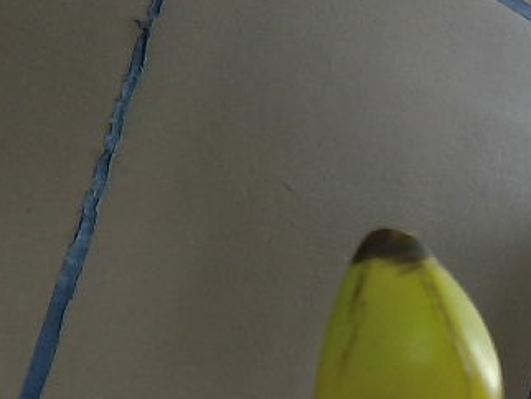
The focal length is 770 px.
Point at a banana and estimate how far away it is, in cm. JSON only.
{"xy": [409, 384], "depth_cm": 13.9}
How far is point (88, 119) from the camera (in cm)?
34.7
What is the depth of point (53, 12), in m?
0.332
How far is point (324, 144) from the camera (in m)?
0.437
